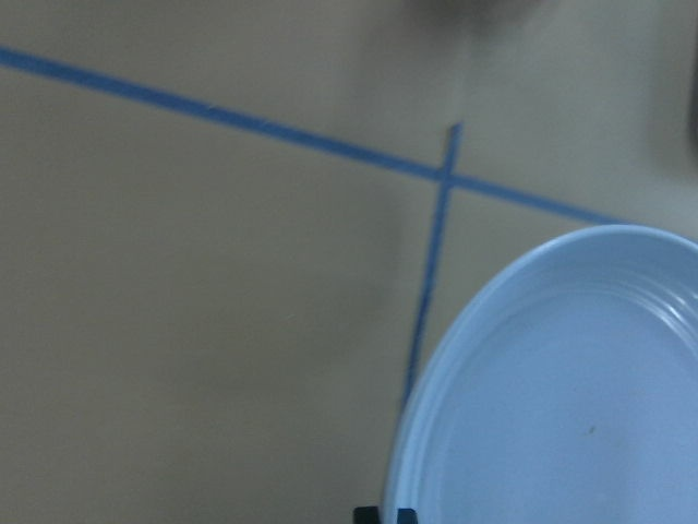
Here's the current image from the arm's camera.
From the camera, the spot at 131,59 is more distant than the pale blue plate near 567,393 by 8.7 centimetres.
The spot at 183,437 is at a depth of 30.3 centimetres.
From the viewpoint of this photo, the spot at 142,265 is 29.6 centimetres away.
